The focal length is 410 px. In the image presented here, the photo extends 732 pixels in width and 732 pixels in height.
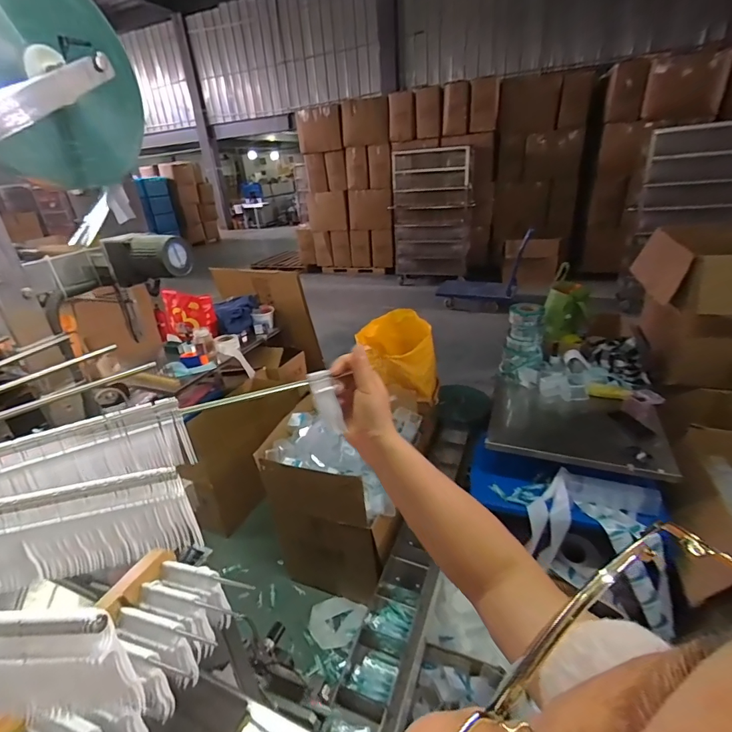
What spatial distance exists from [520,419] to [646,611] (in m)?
0.780

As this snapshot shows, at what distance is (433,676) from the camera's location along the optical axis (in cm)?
127.7

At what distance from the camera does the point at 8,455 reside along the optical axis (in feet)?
1.084

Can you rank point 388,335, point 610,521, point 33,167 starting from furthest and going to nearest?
point 388,335, point 610,521, point 33,167

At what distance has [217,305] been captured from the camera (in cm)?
246.2

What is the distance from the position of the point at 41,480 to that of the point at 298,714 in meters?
0.927

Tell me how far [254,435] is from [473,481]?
3.387 feet

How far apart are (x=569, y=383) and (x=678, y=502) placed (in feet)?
1.842

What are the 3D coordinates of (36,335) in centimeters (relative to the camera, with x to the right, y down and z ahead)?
(-50.7, -4.7, 62.3)

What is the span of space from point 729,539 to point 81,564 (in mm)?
1783

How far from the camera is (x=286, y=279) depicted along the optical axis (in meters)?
2.405

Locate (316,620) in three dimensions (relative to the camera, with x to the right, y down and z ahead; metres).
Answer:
(-0.182, 0.945, 1.502)

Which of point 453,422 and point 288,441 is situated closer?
point 288,441

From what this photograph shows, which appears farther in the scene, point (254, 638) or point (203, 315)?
point (203, 315)

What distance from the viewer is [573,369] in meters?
1.752

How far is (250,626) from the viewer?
1.031 meters

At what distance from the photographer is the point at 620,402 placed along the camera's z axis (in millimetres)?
1575

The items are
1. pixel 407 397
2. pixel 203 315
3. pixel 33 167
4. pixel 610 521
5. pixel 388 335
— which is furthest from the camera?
pixel 203 315

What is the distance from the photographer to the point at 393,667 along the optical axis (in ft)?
3.575

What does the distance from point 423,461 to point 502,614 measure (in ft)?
0.521

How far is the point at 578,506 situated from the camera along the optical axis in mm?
1442

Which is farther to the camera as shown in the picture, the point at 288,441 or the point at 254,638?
the point at 288,441

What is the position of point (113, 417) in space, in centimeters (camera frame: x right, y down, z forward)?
(-22.5, 4.5, 36.0)
